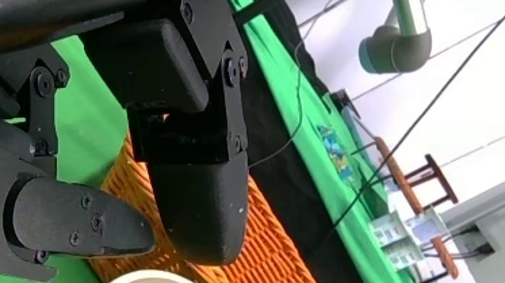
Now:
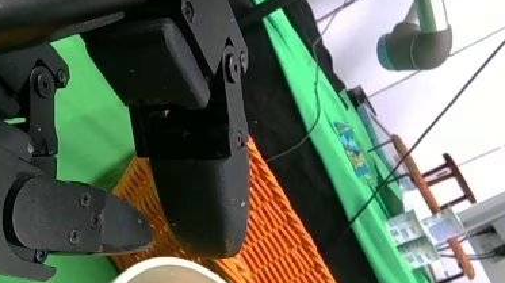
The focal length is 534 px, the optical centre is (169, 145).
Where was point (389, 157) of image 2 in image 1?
[373, 159]
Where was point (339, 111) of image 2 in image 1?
[321, 115]
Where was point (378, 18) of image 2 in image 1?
[358, 22]
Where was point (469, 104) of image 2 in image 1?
[450, 105]
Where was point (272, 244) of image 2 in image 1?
[254, 249]
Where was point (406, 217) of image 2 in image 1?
[390, 218]
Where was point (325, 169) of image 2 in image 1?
[309, 173]
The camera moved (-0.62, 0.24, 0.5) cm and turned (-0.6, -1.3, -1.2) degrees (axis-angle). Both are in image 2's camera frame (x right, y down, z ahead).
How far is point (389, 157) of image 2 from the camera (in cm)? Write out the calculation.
Match in image 1: (373, 159)
Lens distortion: small
With the camera's turn undone = (373, 159) rotated by (0.6, 1.3, 1.2) degrees = (387, 158)
Disparity in x = 387 - 389 = -2 px, too small to triangulate
Depth by eye ≈ 137.4 cm
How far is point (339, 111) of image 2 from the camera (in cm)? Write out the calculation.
Match in image 1: (321, 115)
Lens distortion: small
With the camera's turn undone = (321, 115) rotated by (0.6, 1.3, 1.2) degrees = (335, 113)
Disparity in x = 335 - 339 = -4 px, too small to triangulate
Depth by eye ≈ 119.0 cm
